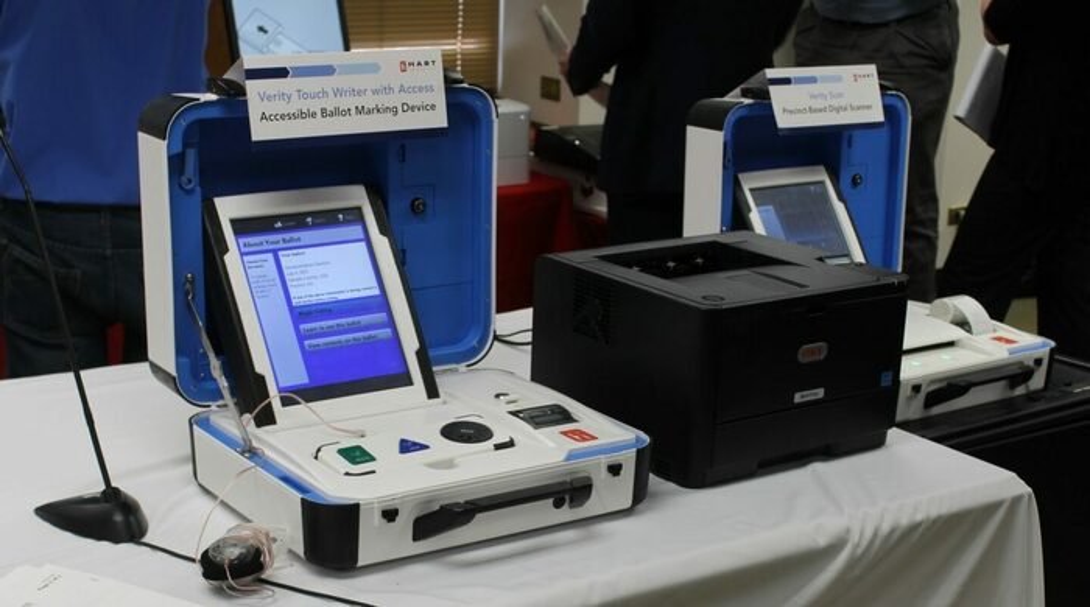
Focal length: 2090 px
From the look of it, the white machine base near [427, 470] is 7.9 feet from the camera.
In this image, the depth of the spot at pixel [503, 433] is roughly 8.3 feet.
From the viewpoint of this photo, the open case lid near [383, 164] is 9.1 feet away.
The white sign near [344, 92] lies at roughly 8.6 feet from the camera.
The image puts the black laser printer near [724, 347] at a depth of 8.3 feet.
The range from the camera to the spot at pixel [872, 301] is 8.8 feet.
